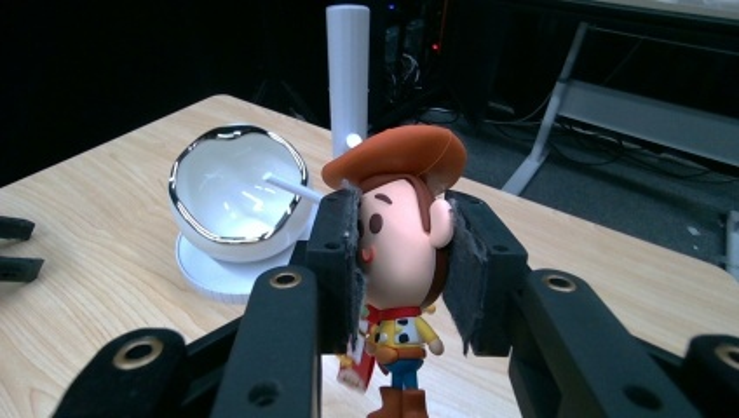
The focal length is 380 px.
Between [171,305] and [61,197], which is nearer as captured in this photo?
[171,305]

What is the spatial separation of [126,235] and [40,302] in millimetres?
98

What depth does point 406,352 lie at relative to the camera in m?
0.089

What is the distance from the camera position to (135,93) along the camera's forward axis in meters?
1.070

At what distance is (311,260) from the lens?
7.6 cm

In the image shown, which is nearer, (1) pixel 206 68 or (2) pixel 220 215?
(2) pixel 220 215

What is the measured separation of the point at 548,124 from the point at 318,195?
1538 mm

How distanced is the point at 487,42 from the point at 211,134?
1416mm

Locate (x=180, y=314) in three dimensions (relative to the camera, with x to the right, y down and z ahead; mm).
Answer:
(-174, 98, 349)

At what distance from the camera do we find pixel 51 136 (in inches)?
37.15

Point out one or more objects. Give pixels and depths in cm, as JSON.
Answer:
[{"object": "bowl", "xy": [230, 187], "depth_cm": 40.5}]

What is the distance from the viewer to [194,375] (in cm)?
6.4

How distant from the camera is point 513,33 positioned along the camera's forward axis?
6.045 feet

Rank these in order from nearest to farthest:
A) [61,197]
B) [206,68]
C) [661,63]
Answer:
1. [61,197]
2. [206,68]
3. [661,63]

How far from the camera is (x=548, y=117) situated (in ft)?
4.989

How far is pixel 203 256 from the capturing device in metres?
0.385

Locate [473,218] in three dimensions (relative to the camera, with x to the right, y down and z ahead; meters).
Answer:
(0.024, 0.002, 0.087)

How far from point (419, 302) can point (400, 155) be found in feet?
0.125
